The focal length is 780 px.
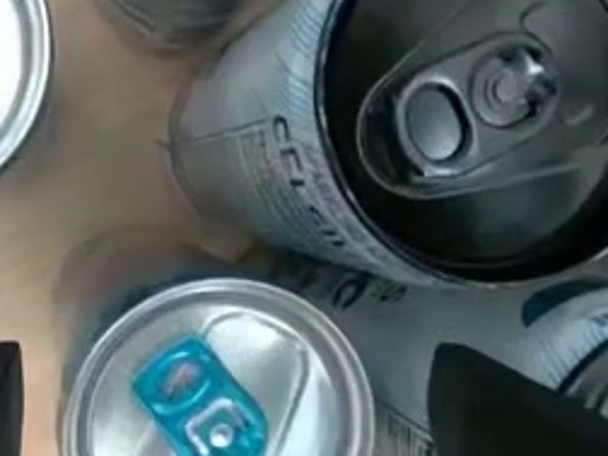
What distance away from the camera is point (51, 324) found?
0.815ft

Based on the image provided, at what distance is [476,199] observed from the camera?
0.112 m

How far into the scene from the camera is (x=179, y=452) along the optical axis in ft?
0.402

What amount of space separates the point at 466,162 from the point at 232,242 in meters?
0.154

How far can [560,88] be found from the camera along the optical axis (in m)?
0.112

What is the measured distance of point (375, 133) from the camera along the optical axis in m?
0.107

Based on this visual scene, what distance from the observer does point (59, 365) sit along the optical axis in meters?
0.248

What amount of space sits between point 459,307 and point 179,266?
12.6 cm

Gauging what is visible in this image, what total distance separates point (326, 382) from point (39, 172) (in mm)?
151

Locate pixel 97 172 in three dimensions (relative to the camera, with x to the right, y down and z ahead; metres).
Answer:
(-0.068, -0.018, 0.250)

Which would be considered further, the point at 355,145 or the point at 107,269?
the point at 107,269

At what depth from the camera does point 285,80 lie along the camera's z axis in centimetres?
11.0

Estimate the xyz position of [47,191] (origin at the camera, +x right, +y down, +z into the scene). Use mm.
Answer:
(-85, -12, 246)

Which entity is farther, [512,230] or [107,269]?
[107,269]

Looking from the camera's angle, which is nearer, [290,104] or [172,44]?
[290,104]

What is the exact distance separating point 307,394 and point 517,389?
46mm

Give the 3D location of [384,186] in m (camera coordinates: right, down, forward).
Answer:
(0.010, -0.005, 0.108)

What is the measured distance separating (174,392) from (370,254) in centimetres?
4.0

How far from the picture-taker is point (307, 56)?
10.5 centimetres

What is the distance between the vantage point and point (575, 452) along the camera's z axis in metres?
0.078

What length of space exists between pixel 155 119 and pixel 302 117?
6.15 inches
